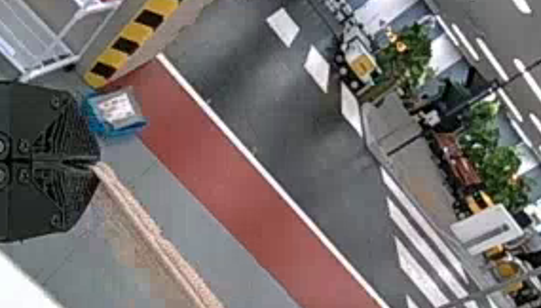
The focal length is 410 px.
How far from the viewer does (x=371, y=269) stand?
3.733m

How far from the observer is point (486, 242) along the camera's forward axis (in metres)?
7.281

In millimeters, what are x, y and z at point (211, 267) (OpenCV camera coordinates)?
(-301, 570, 2048)

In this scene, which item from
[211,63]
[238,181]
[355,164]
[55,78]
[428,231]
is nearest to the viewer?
[55,78]

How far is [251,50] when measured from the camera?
5.011 m

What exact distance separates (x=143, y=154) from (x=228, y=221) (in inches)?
25.18

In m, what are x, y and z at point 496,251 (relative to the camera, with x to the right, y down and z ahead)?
(4.077, 1.785, 7.802)

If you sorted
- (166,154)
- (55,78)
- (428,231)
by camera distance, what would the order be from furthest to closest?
1. (428,231)
2. (166,154)
3. (55,78)

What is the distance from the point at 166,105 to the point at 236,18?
3.082 meters

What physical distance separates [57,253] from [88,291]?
0.180 metres

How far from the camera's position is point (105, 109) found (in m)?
1.958

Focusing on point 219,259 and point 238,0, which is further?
point 238,0

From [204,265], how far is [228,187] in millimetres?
729

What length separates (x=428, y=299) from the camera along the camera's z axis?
175.59 inches

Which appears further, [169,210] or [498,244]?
[498,244]

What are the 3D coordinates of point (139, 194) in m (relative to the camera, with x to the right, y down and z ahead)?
(-0.642, 0.199, 1.954)

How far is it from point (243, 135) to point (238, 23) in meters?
2.501

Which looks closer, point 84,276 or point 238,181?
point 84,276

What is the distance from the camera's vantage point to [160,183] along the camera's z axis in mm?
2124

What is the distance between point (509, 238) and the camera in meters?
7.115

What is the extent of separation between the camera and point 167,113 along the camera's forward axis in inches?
103.21

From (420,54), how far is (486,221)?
368.6 cm

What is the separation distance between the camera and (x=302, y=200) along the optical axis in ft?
11.409
